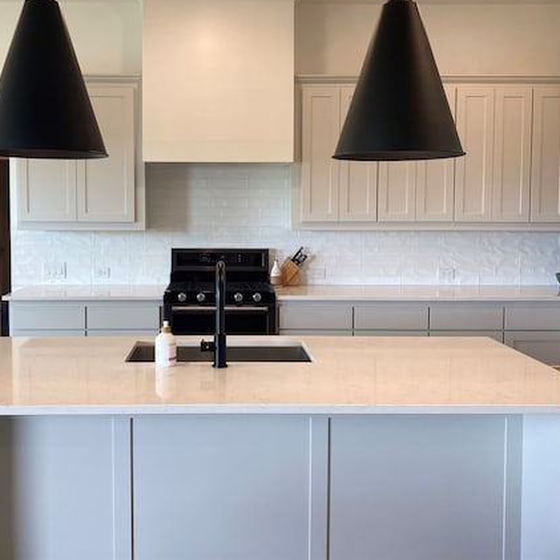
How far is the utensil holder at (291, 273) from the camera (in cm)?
444.9
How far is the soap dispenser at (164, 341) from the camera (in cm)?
215.2
